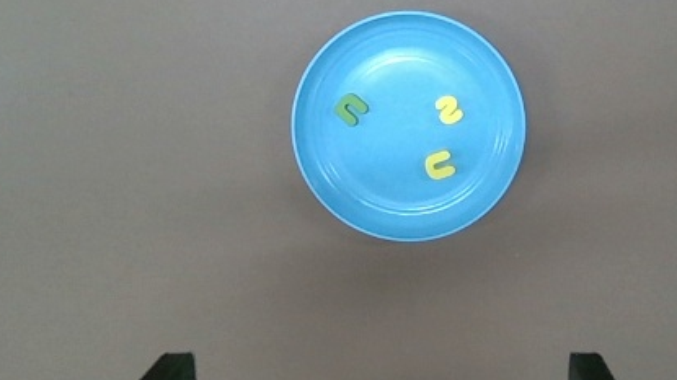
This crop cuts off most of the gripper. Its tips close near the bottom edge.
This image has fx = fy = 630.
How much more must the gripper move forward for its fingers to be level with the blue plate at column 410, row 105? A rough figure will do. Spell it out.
three hundred ninety-one millimetres
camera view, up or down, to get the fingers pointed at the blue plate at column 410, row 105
up
